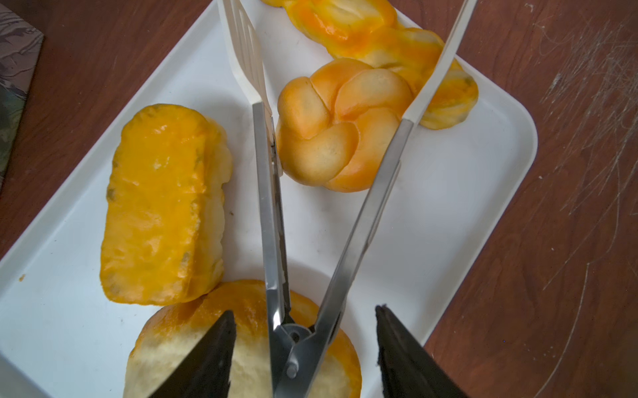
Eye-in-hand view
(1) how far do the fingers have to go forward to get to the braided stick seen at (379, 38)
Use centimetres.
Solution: 12.1 centimetres
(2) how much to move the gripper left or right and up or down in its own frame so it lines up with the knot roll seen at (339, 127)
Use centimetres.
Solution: 1.9 centimetres right, 6.0 centimetres up
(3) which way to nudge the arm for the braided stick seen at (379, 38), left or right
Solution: Right
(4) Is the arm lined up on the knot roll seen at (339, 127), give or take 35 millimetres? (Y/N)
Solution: N
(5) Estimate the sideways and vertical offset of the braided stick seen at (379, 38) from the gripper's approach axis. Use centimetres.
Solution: 4.8 centimetres right, 10.9 centimetres up
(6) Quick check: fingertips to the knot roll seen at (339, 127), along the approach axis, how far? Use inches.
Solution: 3.3 inches
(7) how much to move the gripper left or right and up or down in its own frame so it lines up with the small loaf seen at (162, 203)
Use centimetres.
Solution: 8.0 centimetres left, 2.9 centimetres up
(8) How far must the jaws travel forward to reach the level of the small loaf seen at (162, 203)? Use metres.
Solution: 0.045 metres
